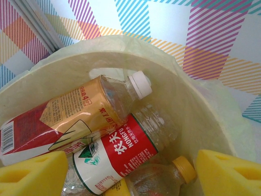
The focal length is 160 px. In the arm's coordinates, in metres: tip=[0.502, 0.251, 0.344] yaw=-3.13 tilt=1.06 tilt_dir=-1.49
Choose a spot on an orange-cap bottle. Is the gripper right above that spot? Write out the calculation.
Orange-cap bottle: pixel (163, 177)
Spot straight below the gripper: (144, 182)
Offset right in the picture ≈ 0.021 m
Offset up in the picture ≈ 0.004 m
Picture right, in the arm's axes = (cos(yaw), sin(yaw)) = (cos(-3.13), sin(-3.13)) = (-1.000, -0.012)
Picture up, in the arm's axes = (-sin(yaw), cos(yaw)) = (0.012, -1.000)
Move = offset right × picture right + offset up × picture up = 0.021 × (-1.000, -0.012) + 0.004 × (0.012, -1.000) = (-0.021, -0.004) m
Target = tip + move = (0.502, 0.251) + (-0.021, -0.004) = (0.481, 0.247) m
Distance to move = √((-0.021)² + (-0.004)²) = 0.021 m
Lined up (within 0.02 m)? 0.021 ≥ 0.02, so no
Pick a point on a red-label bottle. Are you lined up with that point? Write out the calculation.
Red-label bottle: pixel (123, 150)
Spot straight below the gripper: (144, 182)
Offset right in the picture ≈ -0.022 m
Offset up in the picture ≈ 0.030 m
Picture right, in the arm's axes = (cos(yaw), sin(yaw)) = (cos(-3.13), sin(-3.13)) = (-1.000, -0.012)
Picture up, in the arm's axes = (-sin(yaw), cos(yaw)) = (0.012, -1.000)
Move = offset right × picture right + offset up × picture up = -0.022 × (-1.000, -0.012) + 0.030 × (0.012, -1.000) = (0.022, -0.030) m
Target = tip + move = (0.502, 0.251) + (0.022, -0.030) = (0.524, 0.221) m
Distance to move = √(0.022² + (-0.030)²) = 0.037 m
Lined up (within 0.02 m)? 0.037 ≥ 0.02, so no
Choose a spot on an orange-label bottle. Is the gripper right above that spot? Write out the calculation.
Orange-label bottle: pixel (85, 110)
Spot straight below the gripper: (144, 182)
Offset right in the picture ≈ -0.051 m
Offset up in the picture ≈ 0.059 m
Picture right, in the arm's axes = (cos(yaw), sin(yaw)) = (cos(-3.13), sin(-3.13)) = (-1.000, -0.012)
Picture up, in the arm's axes = (-sin(yaw), cos(yaw)) = (0.012, -1.000)
Move = offset right × picture right + offset up × picture up = -0.051 × (-1.000, -0.012) + 0.059 × (0.012, -1.000) = (0.052, -0.058) m
Target = tip + move = (0.502, 0.251) + (0.052, -0.058) = (0.554, 0.193) m
Distance to move = √(0.052² + (-0.058)²) = 0.078 m
Lined up (within 0.02 m)? 0.078 ≥ 0.02, so no
